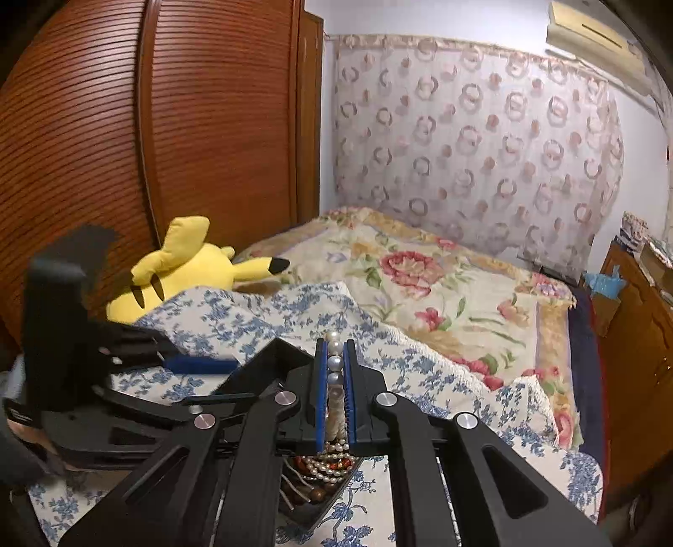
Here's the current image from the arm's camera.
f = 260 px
[request] Which one is less deep in the scene, point column 374, row 358 or point column 390, row 86?
[reply] Point column 374, row 358 is closer.
[request] How far off is point column 225, row 115 from whoever took this picture?
[reply] 75.6 cm or so.
[request] How far does the camera sit from point column 384, row 439?
[reply] Its depth is about 6.6 cm.
[request] Find the depth of point column 294, row 150.
[reply] It's about 113.0 cm away.
